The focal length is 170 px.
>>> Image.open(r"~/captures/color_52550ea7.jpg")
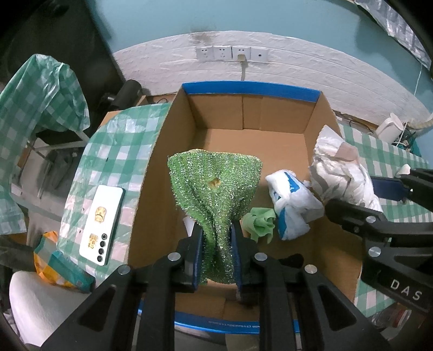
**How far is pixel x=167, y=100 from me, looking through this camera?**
89.5 cm

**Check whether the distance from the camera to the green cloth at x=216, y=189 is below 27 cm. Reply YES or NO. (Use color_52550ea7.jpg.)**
YES

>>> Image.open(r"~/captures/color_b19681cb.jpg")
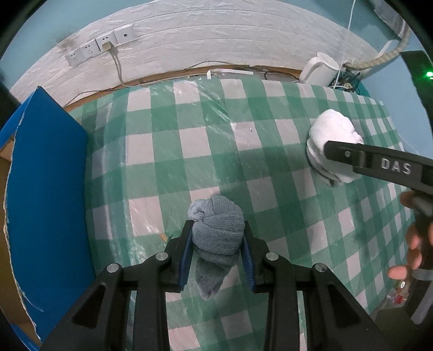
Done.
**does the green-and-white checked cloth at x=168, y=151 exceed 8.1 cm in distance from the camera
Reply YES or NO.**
YES

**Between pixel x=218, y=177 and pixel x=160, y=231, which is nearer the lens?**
Pixel x=160, y=231

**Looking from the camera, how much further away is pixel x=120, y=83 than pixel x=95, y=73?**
11.5 cm

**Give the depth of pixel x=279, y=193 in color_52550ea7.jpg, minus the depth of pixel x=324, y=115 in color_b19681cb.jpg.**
7.0 cm

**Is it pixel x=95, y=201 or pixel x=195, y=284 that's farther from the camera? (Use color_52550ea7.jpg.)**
Pixel x=95, y=201

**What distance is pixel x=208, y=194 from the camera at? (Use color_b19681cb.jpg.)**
16.1 cm

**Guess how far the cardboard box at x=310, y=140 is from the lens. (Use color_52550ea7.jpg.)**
25.0 cm

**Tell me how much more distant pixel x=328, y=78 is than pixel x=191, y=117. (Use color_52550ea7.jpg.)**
27.5 cm

